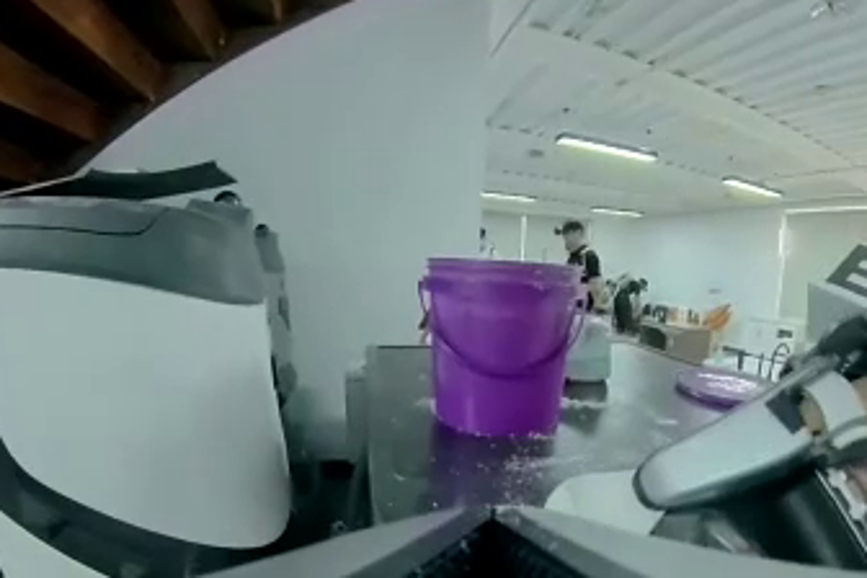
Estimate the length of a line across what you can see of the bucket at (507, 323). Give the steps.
Physical size ≈ 12.9 cm
Opposite edges: (432, 347), (568, 347)
Size in the image = 568 − 432 = 136 px
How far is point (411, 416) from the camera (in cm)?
38.8
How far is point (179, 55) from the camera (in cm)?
104.6
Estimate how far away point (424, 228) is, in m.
1.632
